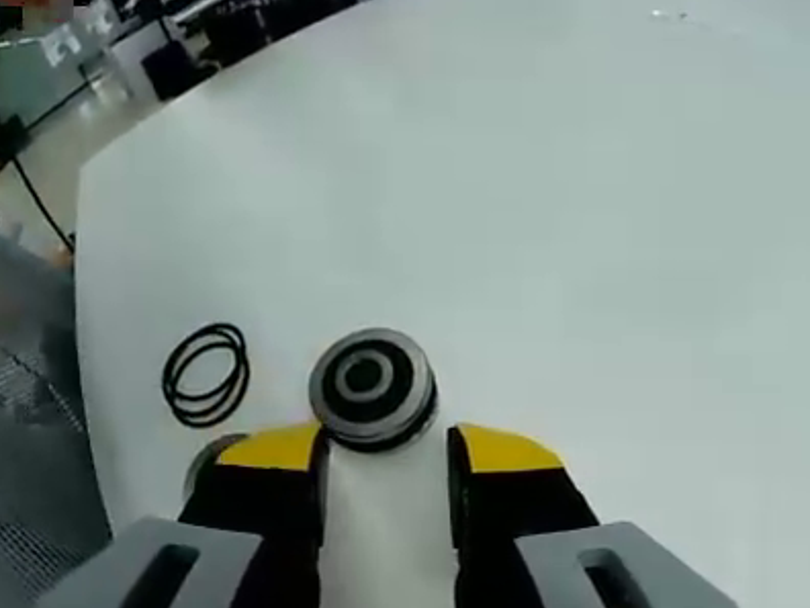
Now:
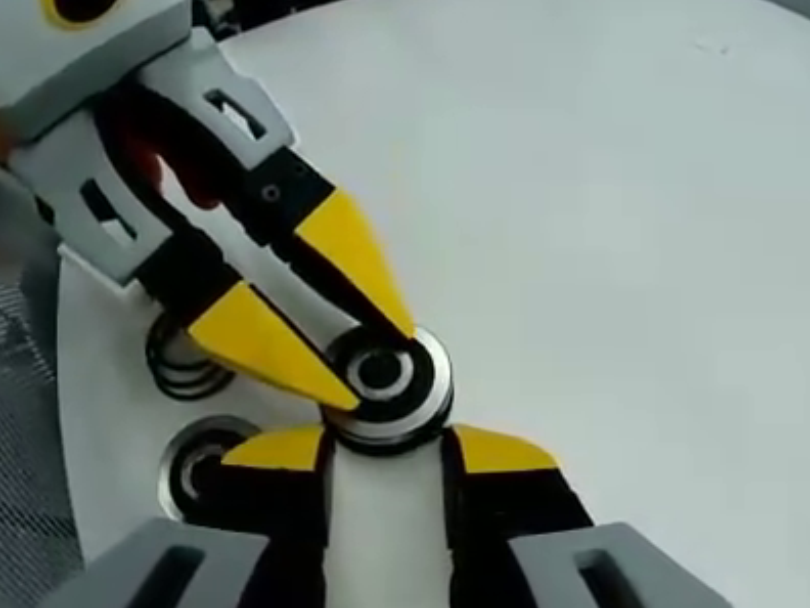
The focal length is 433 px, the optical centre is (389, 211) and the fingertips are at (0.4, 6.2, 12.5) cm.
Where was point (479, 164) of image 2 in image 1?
[452, 169]
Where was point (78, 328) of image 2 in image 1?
[98, 373]
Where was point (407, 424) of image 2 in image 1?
[392, 421]
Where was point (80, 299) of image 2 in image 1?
[96, 346]
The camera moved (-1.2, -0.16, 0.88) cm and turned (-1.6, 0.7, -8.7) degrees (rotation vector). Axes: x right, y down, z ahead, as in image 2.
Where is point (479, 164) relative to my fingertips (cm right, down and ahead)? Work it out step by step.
In image 1: (452, 169)
Lens distortion: small
With the camera's turn undone = (452, 169) rotated by (1.6, -0.7, 8.7) degrees = (453, 167)
Shift in x = 453 - 479 = -26 px
Pixels from centre = 453 - 389 = 64 px
Depth = (focal length * move right - pixels from centre * move ahead) / shift = (433 * (-1.2) - 64 * 0.88) / (-26) = (-519.6 - 56.32) / (-26) = -575.92 / (-26) = 22.2 cm
Right of the camera = (x - centre x) * depth / focal length = (479 - 389) * 22.2 / 433 = 4.6 cm
Down from the camera = (y - centre y) * depth / focal length = (164 - 211) * 22.2 / 433 = -2.4 cm
From the fingertips = (right, down, depth) - fingertips = (4.6, -2.4, 22.2) - (0.4, 6.2, 12.5) = (4.2, -8.6, 9.7) cm
Is that point where the fingertips would close? no
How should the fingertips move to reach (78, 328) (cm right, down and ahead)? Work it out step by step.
In image 1: (98, 373)
Lens distortion: too large to triangulate
Depth ≈ 17.1 cm
Right of the camera ≈ -15.6 cm
Down from the camera ≈ 5.9 cm
From the fingertips = (right, down, depth) - fingertips = (-15.6, 5.9, 17.1) - (0.4, 6.2, 12.5) = (-16.0, -0.3, 4.6) cm
Is that point where the fingertips would close? no
